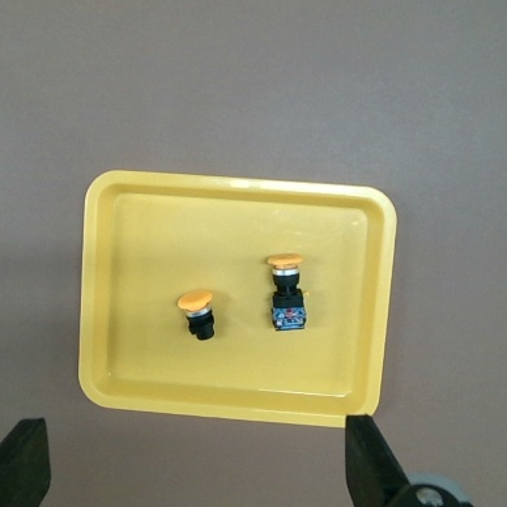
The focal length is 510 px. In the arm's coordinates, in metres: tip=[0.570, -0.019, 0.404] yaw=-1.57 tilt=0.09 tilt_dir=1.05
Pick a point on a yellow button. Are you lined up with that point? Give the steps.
Yellow button: pixel (194, 301)
Where the gripper would land: (245, 268)
Gap right in the image: about -0.054 m
Gap up in the image: about -0.032 m
Image right, in the arm's axes = (cos(yaw), sin(yaw)) = (cos(-1.57), sin(-1.57)) = (0.001, -1.000)
Image up, in the arm's axes = (-sin(yaw), cos(yaw)) = (1.000, 0.001)
Move = gap right * image right + gap up * image up = -0.054 * (0.001, -1.000) + (-0.032) * (1.000, 0.001) = (-0.032, 0.054) m
Target = tip + move = (0.570, -0.019) + (-0.032, 0.054) = (0.538, 0.035) m
Length of the move = sqrt((-0.032)^2 + 0.054^2) = 0.063 m
Lined up (within 0.02 m)? 0.063 >= 0.02, so no
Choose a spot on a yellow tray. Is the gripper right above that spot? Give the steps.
Yellow tray: pixel (167, 235)
Where the gripper would land: (245, 268)
Gap right in the image: about -0.087 m
Gap up in the image: about 0.037 m
Image right, in the arm's axes = (cos(yaw), sin(yaw)) = (cos(-1.57), sin(-1.57)) = (0.001, -1.000)
Image up, in the arm's axes = (-sin(yaw), cos(yaw)) = (1.000, 0.001)
Move = gap right * image right + gap up * image up = -0.087 * (0.001, -1.000) + 0.037 * (1.000, 0.001) = (0.037, 0.087) m
Target = tip + move = (0.570, -0.019) + (0.037, 0.087) = (0.607, 0.068) m
Length of the move = sqrt(0.037^2 + 0.087^2) = 0.095 m
Lined up (within 0.02 m)? 0.095 >= 0.02, so no
